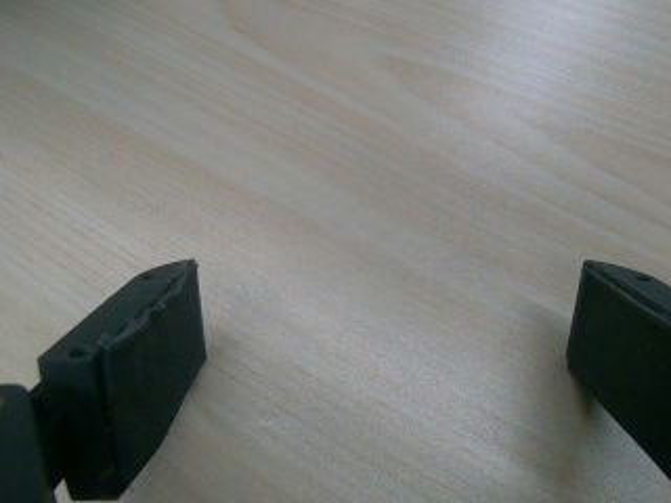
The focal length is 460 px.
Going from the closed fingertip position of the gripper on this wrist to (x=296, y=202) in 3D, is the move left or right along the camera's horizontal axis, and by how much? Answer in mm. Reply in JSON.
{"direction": "left", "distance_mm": 21}

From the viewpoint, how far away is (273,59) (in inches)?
6.04

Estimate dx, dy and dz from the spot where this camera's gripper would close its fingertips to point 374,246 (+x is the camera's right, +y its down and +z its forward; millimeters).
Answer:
(0, -10, 8)

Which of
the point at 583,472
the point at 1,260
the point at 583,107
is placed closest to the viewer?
the point at 583,472

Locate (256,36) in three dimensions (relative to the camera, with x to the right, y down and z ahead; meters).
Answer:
(-0.027, -0.075, 0.158)

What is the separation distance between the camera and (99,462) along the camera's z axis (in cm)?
6.4

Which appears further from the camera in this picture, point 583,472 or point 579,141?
point 579,141

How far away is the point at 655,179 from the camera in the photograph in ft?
0.428

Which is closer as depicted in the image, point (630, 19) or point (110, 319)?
point (110, 319)

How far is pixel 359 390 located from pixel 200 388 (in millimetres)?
36

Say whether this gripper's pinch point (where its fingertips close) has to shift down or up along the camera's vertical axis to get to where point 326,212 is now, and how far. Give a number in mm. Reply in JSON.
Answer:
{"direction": "up", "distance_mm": 19}

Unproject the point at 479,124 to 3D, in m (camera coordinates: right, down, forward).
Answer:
(0.044, -0.039, 0.140)

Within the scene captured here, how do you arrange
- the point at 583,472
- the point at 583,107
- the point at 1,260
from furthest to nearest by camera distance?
the point at 583,107 → the point at 1,260 → the point at 583,472

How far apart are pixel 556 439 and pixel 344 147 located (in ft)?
0.305

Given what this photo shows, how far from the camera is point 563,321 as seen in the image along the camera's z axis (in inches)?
4.34

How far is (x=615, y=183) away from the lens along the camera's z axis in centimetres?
12.9

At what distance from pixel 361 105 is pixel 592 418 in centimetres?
10.6

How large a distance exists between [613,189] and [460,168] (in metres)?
0.044

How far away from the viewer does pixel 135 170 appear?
132 mm

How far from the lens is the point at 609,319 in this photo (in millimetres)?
79

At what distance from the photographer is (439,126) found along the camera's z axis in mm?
139

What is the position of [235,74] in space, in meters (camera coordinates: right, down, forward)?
(-0.033, -0.058, 0.150)

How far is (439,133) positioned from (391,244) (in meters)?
0.042

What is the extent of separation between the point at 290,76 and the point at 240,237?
0.062 meters

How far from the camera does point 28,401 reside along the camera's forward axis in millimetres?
59

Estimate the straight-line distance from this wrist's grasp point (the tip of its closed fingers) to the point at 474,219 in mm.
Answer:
35
